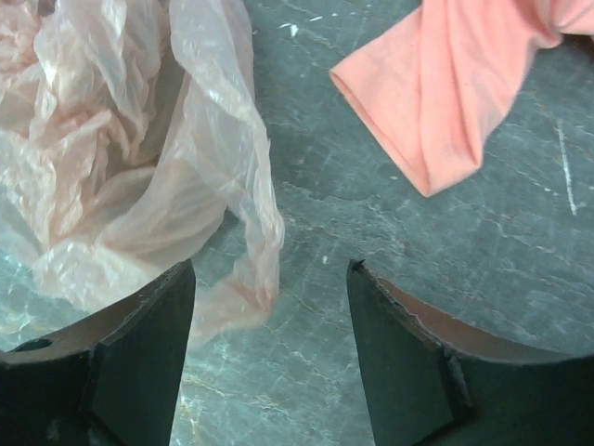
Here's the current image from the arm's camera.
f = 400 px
Camera-to-spot at pixel 576,155 range? Report lengths in cm. No need to be exact.
30 cm
So is the spot at pixel 353,60 further from the camera than 13 cm, would you say?
Yes
What's the camera depth reading for the spot at pixel 67,322? Report lengths in cm. No need to be exact.
26 cm
